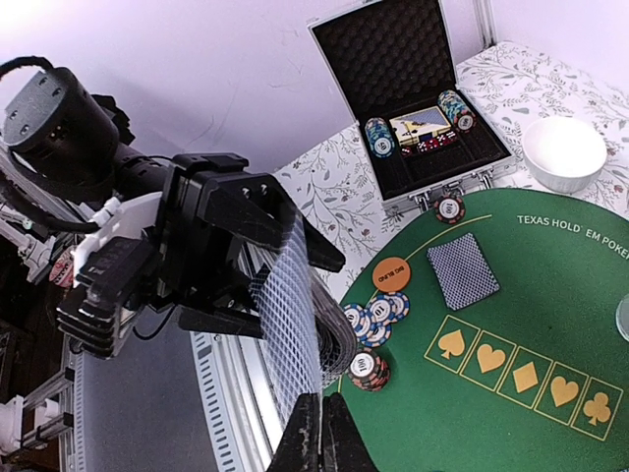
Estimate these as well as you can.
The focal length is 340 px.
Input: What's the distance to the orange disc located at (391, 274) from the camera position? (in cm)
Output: About 40.8 cm from the camera.
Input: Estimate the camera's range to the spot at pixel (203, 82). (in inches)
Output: I'd estimate 21.6 in.
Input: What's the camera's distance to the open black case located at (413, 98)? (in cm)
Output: About 54.0 cm from the camera.
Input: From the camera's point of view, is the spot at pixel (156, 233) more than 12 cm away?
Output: yes
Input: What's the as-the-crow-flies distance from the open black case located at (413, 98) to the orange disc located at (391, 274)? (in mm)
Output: approx 327 mm
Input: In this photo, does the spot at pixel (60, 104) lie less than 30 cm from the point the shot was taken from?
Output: yes
